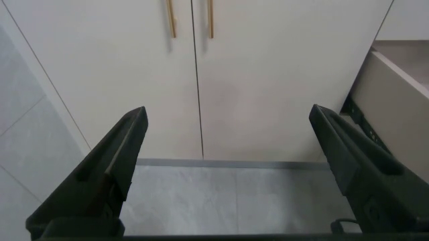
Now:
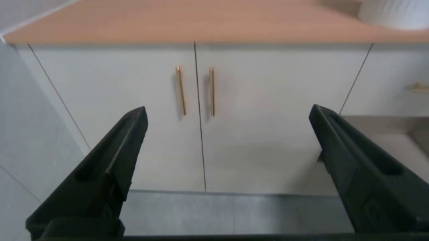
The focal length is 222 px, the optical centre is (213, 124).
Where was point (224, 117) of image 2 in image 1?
[225, 46]
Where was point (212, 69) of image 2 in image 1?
out of view
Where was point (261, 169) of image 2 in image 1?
[269, 126]
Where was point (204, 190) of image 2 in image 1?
[202, 158]
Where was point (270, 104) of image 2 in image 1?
[284, 24]
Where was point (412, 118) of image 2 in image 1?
out of view
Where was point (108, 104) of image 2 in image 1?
[77, 28]
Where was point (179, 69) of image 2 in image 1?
out of view
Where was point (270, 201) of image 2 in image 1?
[278, 174]
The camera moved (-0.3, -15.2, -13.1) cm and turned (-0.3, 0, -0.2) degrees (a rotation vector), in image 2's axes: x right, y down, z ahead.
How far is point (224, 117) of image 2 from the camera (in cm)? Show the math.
Same point in image 1: (225, 46)
Lens distortion: small
Without the rotation = (225, 46) rotated by (0.3, 0, 0.2) degrees = (225, 45)
Shift in y = 45 - 117 = -72 px
Pixels from centre = 45 - 124 = -79 px
Depth = (focal length × move down - pixels from centre × move ahead) / shift = (222 × (-15.2) - (-79) × (-13.1)) / (-72) = (-3374.4 - 1034.9) / (-72) = -4409.3 / (-72) = 61.2 cm
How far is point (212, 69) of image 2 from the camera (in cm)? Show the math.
Same point in image 1: out of view, so can't triangulate
Depth ≈ 48.8 cm
